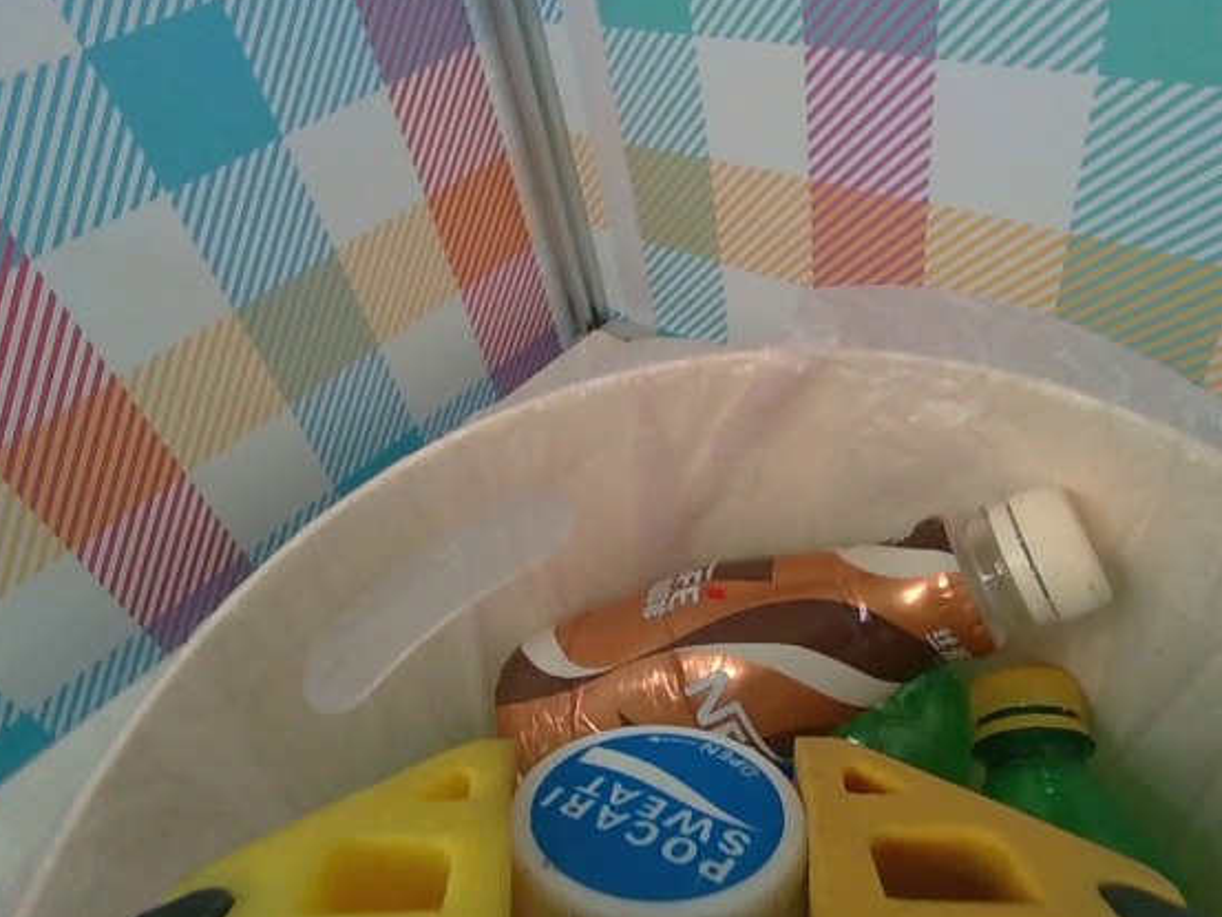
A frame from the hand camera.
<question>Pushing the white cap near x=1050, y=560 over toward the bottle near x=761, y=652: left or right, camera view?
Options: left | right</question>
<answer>left</answer>
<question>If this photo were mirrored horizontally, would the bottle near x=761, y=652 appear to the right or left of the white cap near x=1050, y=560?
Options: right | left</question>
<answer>right</answer>
